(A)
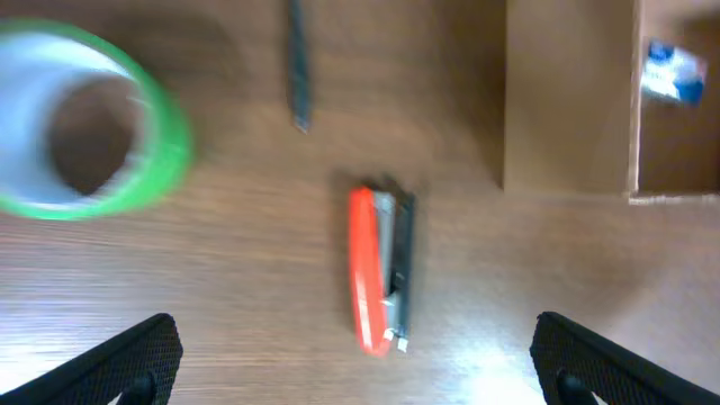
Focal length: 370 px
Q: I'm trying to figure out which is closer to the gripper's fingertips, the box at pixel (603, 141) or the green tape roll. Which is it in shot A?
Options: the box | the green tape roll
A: the box
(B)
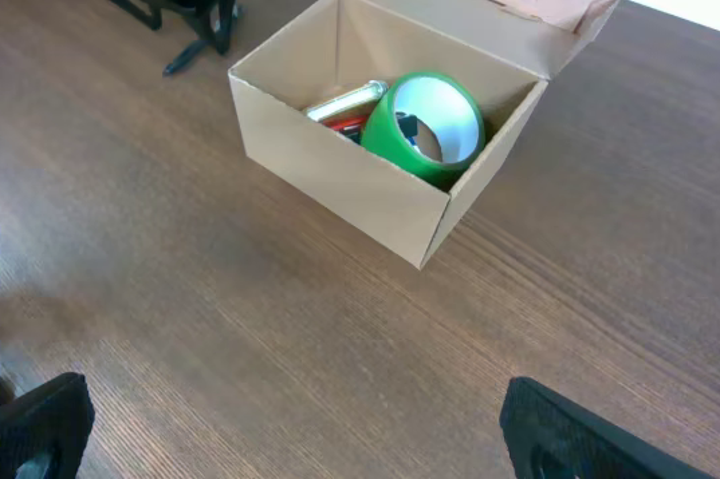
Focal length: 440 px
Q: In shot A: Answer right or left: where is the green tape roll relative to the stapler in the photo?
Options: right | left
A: left
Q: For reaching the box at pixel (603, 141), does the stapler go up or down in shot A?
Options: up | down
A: up
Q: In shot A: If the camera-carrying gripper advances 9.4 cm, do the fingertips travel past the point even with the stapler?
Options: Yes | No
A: No
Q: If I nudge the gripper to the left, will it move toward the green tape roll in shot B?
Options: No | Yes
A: No
